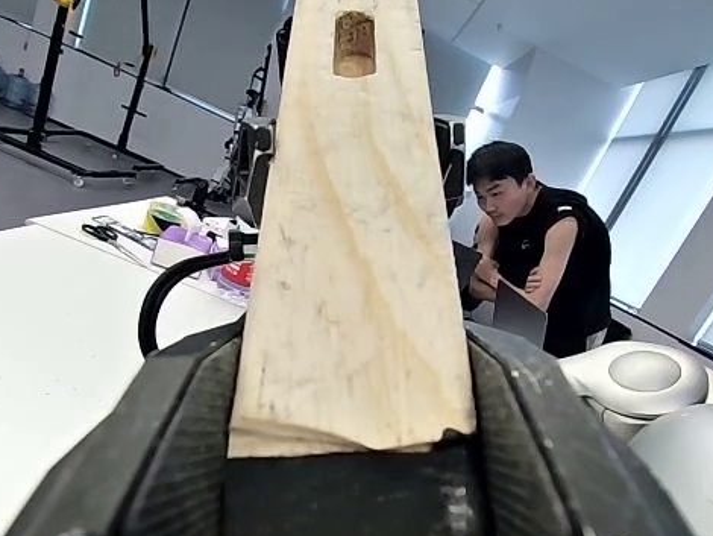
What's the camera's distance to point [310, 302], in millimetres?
82
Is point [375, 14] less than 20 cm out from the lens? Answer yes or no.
yes
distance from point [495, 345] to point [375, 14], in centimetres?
9.2
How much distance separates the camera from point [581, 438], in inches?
2.3
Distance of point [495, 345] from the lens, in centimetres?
7.4
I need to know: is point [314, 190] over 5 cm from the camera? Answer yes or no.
yes
